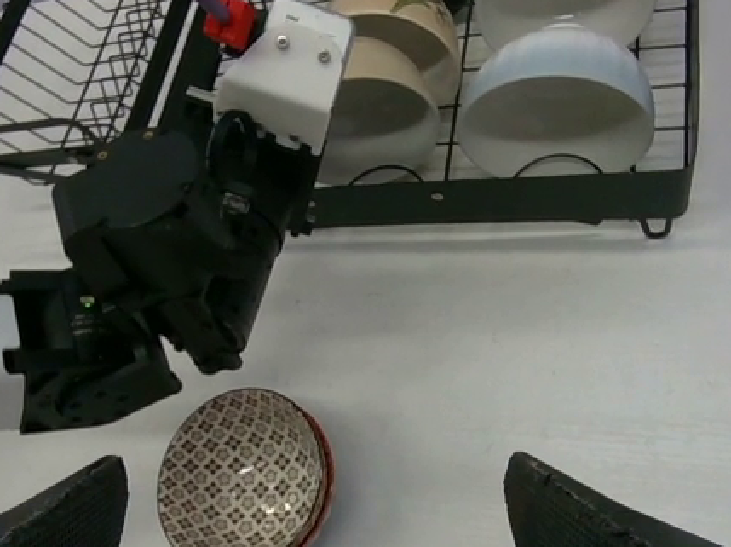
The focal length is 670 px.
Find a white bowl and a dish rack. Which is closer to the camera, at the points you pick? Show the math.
White bowl: pixel (564, 91), depth ≈ 39.7 cm
Dish rack: pixel (101, 51), depth ≈ 71.4 cm
Compare the depths: 39.7 < 71.4
Answer: white bowl
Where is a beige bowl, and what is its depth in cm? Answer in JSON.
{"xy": [394, 9], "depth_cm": 43.9}
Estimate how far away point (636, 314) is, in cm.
43.1
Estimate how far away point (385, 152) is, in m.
0.498
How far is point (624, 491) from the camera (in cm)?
39.8
